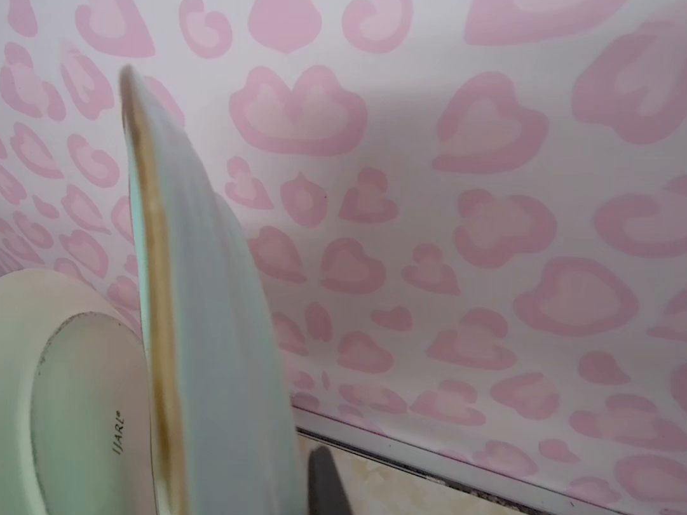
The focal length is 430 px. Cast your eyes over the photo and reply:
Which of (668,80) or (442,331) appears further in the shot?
(442,331)

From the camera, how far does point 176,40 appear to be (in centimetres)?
28.0

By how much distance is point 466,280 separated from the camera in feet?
1.151

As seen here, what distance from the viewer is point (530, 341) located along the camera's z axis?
1.224 ft

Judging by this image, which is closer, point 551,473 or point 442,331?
point 442,331

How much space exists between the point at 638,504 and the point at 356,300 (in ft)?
1.051

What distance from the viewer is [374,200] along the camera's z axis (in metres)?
0.325

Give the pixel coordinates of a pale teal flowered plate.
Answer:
(220, 379)

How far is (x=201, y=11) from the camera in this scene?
0.264 metres

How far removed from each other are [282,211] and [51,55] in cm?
23.1

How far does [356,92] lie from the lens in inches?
10.87

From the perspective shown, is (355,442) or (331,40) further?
(355,442)

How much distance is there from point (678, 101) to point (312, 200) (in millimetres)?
215

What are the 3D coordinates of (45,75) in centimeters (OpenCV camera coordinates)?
(-26.1, -14.9, 32.6)

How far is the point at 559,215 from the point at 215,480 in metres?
0.283

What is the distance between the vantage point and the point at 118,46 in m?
0.293

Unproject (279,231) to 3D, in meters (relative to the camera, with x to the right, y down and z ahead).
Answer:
(-0.059, -0.022, 0.372)

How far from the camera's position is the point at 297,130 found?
0.996 ft
